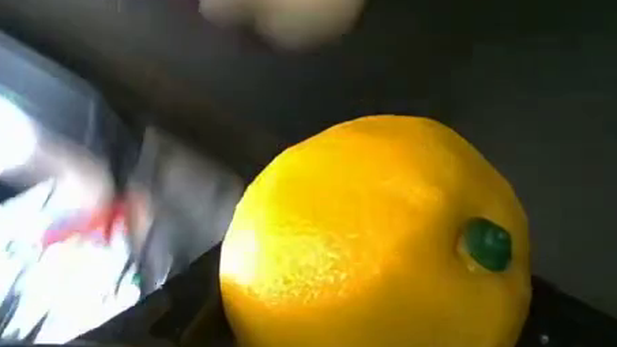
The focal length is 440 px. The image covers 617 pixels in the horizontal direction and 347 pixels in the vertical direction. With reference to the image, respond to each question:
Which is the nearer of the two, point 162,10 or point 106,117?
point 162,10

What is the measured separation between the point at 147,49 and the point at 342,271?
0.137 metres

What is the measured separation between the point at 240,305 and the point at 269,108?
0.104 meters

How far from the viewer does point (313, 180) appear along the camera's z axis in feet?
0.229

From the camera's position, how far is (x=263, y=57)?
0.146 m

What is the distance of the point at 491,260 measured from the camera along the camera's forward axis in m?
0.063

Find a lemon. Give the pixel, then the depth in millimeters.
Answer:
(373, 264), 61 millimeters

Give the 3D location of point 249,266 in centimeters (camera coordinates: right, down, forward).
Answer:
(-0.9, 1.4, 6.7)

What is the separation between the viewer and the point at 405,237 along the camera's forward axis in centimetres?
6.2

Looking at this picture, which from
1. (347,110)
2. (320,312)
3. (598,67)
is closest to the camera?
(320,312)

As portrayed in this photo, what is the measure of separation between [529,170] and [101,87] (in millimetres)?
175

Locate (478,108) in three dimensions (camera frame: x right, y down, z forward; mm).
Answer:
(48, -19, 126)

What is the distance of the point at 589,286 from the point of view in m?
0.164

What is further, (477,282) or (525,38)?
(525,38)

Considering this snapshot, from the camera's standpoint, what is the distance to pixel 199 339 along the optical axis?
61 millimetres

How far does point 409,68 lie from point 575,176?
59 millimetres

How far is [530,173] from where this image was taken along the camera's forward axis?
0.137m

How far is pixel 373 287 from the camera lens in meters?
0.061
